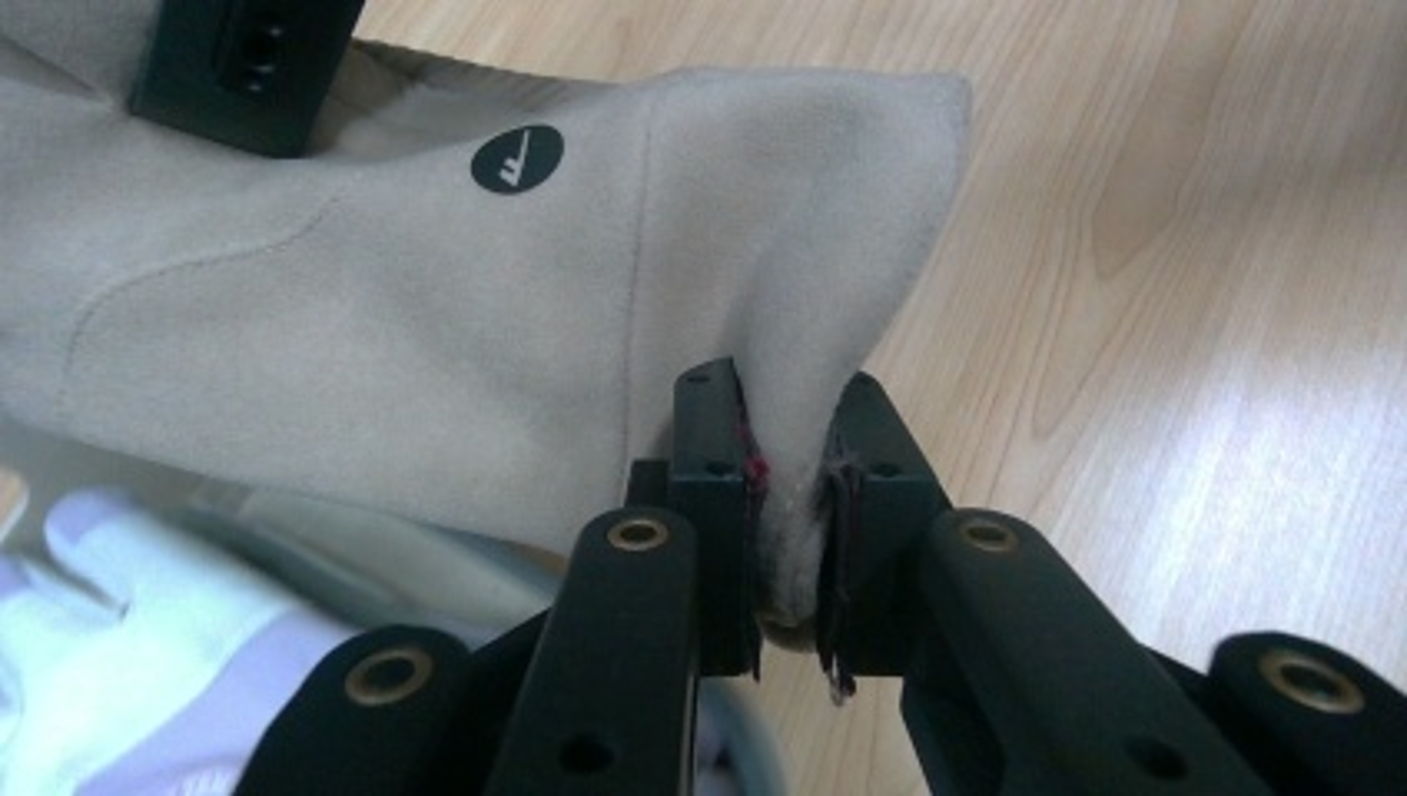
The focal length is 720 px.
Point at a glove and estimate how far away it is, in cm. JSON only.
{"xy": [389, 323], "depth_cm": 11.4}
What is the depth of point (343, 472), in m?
0.11
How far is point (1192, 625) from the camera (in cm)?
19.1
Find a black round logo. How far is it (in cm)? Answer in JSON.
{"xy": [519, 157], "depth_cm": 11.4}
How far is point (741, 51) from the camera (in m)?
0.30
